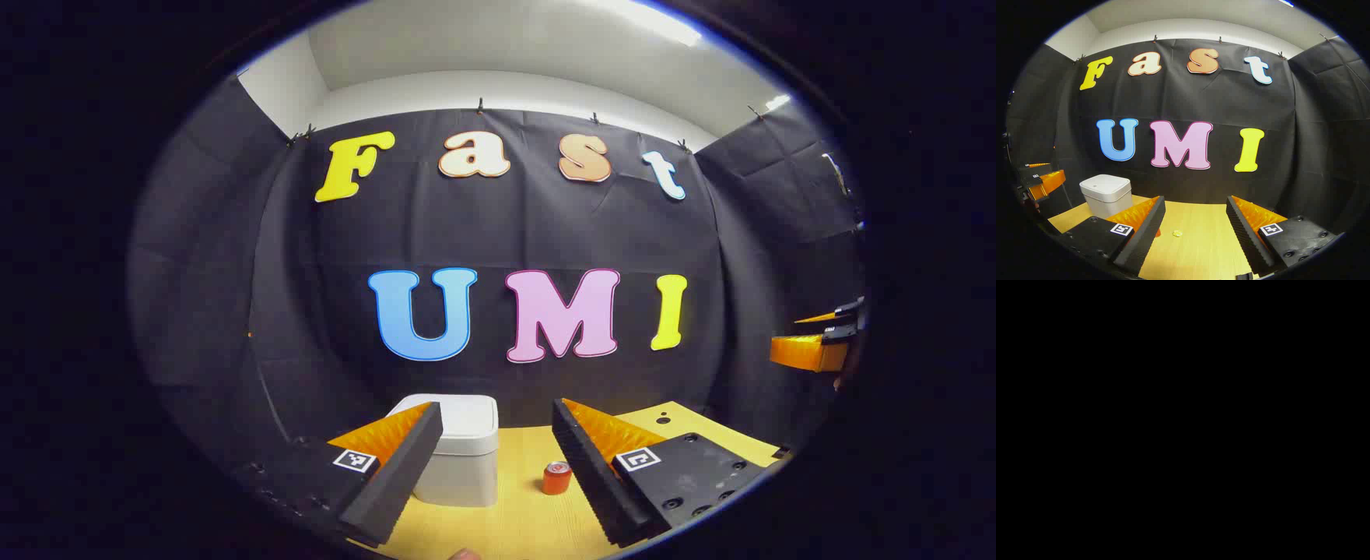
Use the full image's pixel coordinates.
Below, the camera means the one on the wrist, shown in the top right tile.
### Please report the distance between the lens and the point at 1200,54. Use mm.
671 mm

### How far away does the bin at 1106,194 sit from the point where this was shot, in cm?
41.9 cm

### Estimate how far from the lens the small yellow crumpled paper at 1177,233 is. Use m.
0.515 m

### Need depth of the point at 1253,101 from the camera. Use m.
0.682 m

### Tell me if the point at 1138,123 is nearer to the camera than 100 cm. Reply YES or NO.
YES

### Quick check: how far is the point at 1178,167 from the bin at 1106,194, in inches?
19.2 in

